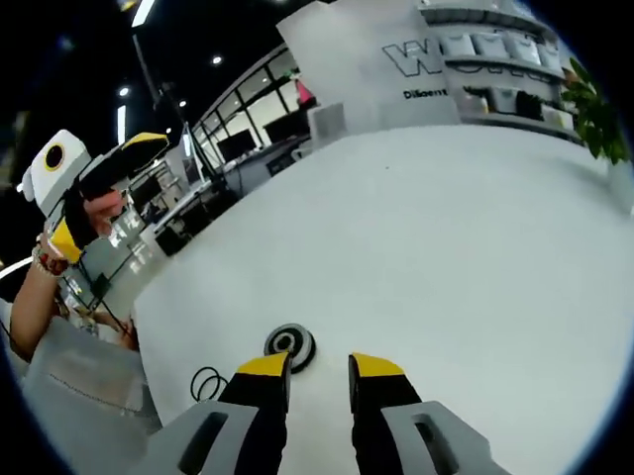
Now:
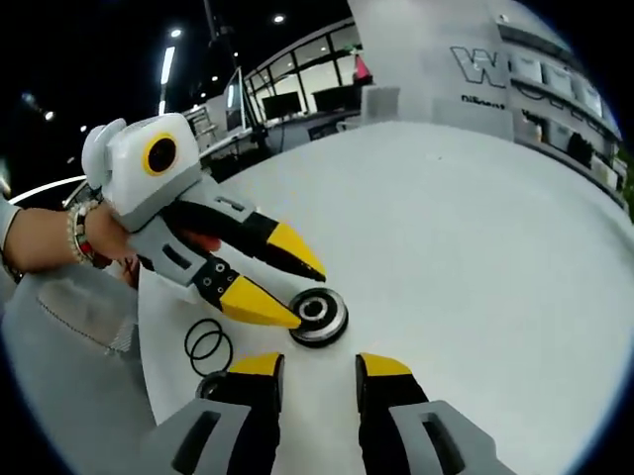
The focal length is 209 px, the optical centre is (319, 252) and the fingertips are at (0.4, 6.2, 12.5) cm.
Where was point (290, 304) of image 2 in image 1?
[266, 342]
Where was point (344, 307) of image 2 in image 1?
[309, 335]
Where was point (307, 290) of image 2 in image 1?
[277, 328]
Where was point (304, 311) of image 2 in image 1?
[277, 345]
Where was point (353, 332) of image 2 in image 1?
[322, 354]
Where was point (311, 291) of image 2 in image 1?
[280, 329]
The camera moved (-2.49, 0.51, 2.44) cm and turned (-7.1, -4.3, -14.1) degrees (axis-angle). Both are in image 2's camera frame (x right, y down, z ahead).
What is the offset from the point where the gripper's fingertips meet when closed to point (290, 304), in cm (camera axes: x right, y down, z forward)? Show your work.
Match in image 1: (266, 342)
Lens distortion: too large to triangulate
Depth ≈ 14.3 cm
Right of the camera = (x - centre x) * depth / focal length = (290 - 319) * 14.3 / 209 = -2.0 cm
Down from the camera = (y - centre y) * depth / focal length = (304 - 252) * 14.3 / 209 = 3.6 cm
Offset = (right, down, depth) - fingertips = (-2.0, 3.6, 14.3) - (0.4, 6.2, 12.5) = (-2.4, -2.6, 1.8) cm
Would closing now pinch that exact spot? no
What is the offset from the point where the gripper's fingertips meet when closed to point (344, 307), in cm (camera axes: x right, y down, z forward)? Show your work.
Match in image 1: (309, 335)
Lens distortion: small
With the camera's turn undone = (309, 335) rotated by (7.1, 4.3, 14.1) degrees = (309, 303)
Shift in x = 309 - 344 = -35 px
Pixels from centre = 309 - 319 = -10 px
Depth = (focal length * move right - pixels from centre * move ahead) / shift = (209 * (-2.49) - (-10) * 2.44) / (-35) = (-520.41 - (-24.4)) / (-35) = -496.01 / (-35) = 14.2 cm
Right of the camera = (x - centre x) * depth / focal length = (344 - 319) * 14.2 / 209 = 1.7 cm
Down from the camera = (y - centre y) * depth / focal length = (307 - 252) * 14.2 / 209 = 3.7 cm
Offset = (right, down, depth) - fingertips = (1.7, 3.7, 14.2) - (0.4, 6.2, 12.5) = (1.3, -2.5, 1.7) cm
Would closing now pinch that exact spot? no
